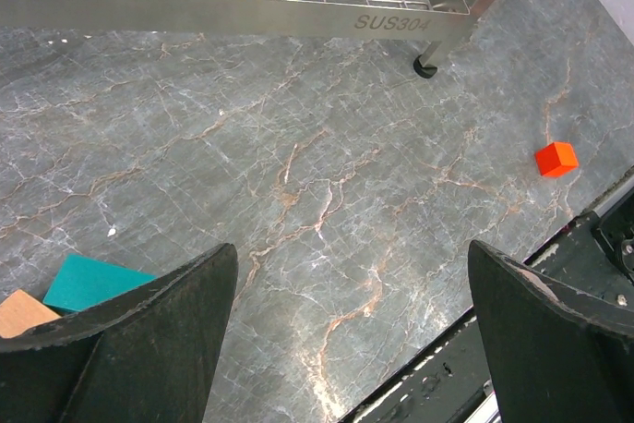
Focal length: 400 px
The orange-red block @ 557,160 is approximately 0.04 meters in width.
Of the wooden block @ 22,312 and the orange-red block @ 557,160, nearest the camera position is the wooden block.
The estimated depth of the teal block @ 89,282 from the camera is 0.19 meters.
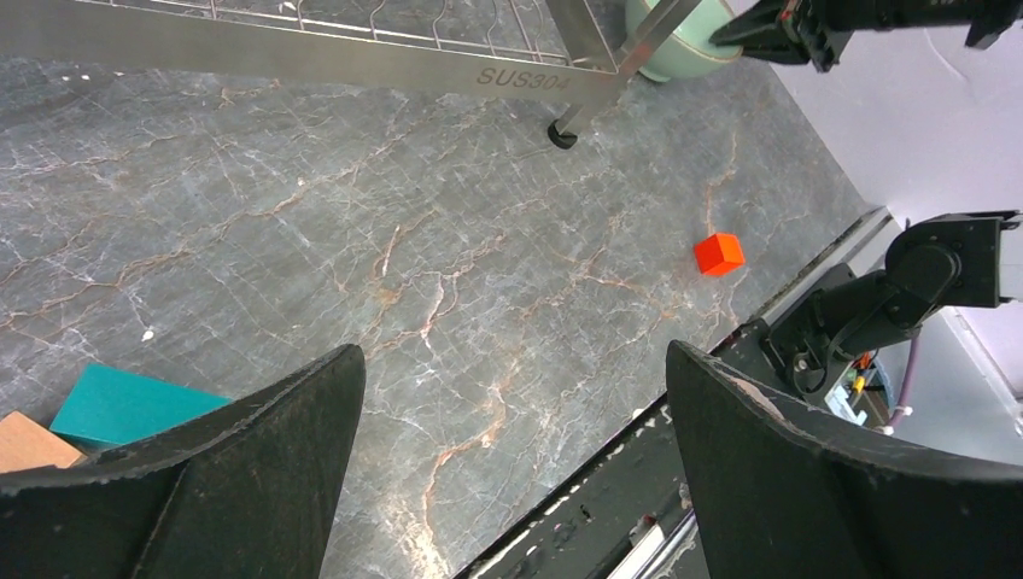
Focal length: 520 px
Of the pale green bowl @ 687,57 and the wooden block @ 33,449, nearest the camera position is the wooden block.
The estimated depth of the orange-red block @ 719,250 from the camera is 0.41 meters.
